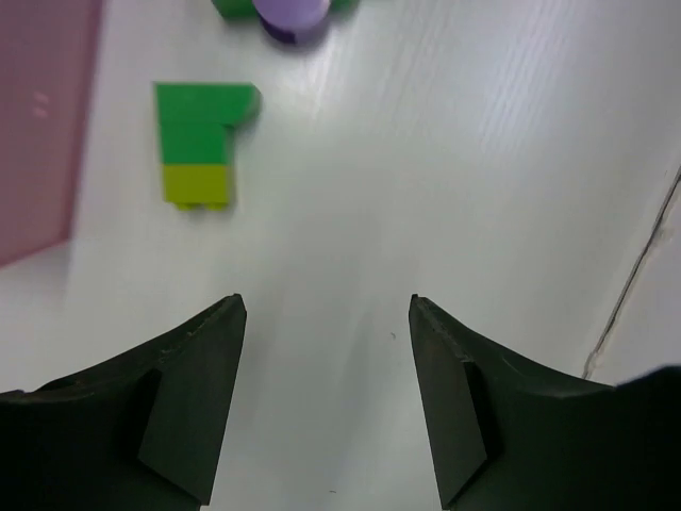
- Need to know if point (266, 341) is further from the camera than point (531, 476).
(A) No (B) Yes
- B
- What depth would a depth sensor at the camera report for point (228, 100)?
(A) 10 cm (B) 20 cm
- B
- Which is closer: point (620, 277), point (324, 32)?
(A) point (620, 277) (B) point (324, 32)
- B
